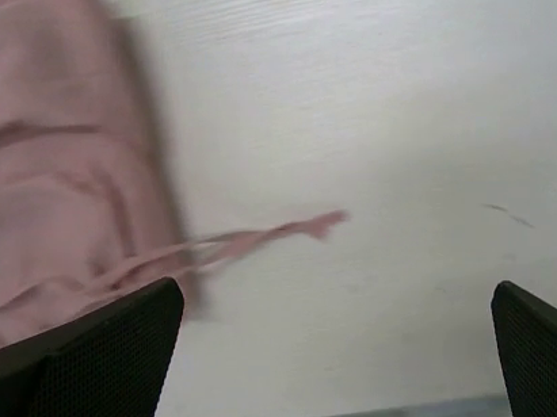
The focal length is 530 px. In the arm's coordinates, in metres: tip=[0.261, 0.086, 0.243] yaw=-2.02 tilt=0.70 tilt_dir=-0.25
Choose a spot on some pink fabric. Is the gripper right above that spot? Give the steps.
Pink fabric: at (48, 224)
Spot straight below the gripper: (403, 191)
Error right in the picture ≈ -0.233 m
Error up in the picture ≈ -0.020 m
Picture right, in the arm's axes = (cos(yaw), sin(yaw)) = (cos(-2.02), sin(-2.02)) = (-0.434, -0.901)
Picture up, in the arm's axes = (-sin(yaw), cos(yaw)) = (0.901, -0.434)
Move = error right × picture right + error up × picture up = -0.233 × (-0.434, -0.901) + (-0.020) × (0.901, -0.434) = (0.083, 0.219) m
New position = tip + move = (0.261, 0.086) + (0.083, 0.219) = (0.344, 0.305) m
Distance to move = √(0.083² + 0.219²) = 0.234 m
Lined up (within 0.02 m)? 0.234 ≥ 0.02, so no
